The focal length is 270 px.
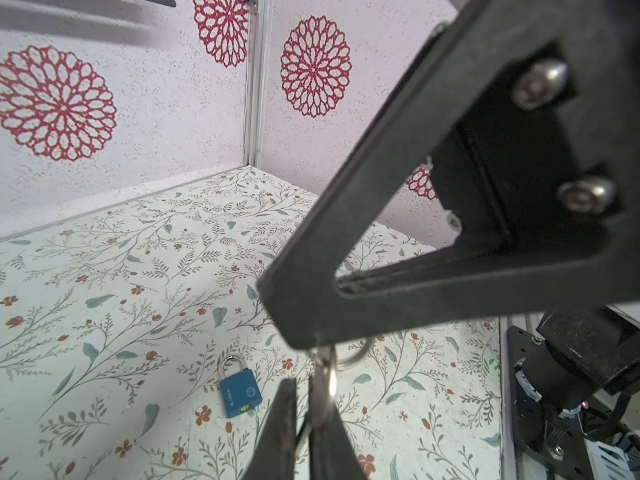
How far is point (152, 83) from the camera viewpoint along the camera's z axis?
1.769 ft

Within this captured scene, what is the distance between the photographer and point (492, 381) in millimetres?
383

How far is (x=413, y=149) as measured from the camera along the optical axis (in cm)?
5.4

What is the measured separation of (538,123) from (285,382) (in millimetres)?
88

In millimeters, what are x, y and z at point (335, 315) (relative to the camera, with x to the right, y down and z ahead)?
(3, 15, 59)

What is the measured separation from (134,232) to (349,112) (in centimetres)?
54.3

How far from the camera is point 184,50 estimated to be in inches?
22.35

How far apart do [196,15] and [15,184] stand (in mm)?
465

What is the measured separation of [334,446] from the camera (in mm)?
63

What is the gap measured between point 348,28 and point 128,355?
2.318ft

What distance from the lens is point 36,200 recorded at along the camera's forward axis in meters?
0.45

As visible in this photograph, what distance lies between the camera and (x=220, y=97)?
0.70m

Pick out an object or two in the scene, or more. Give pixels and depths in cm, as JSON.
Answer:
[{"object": "blue padlock", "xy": [240, 390], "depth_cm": 28.4}, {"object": "small silver key", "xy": [330, 382], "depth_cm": 7.9}]

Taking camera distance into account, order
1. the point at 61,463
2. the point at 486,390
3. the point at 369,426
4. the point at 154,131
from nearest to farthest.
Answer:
1. the point at 61,463
2. the point at 369,426
3. the point at 486,390
4. the point at 154,131

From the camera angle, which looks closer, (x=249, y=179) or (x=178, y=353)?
(x=178, y=353)

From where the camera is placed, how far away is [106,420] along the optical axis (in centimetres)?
24.7

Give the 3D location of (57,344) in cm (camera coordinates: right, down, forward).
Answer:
(-30.3, 11.3, 28.9)

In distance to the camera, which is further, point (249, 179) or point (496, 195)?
point (249, 179)
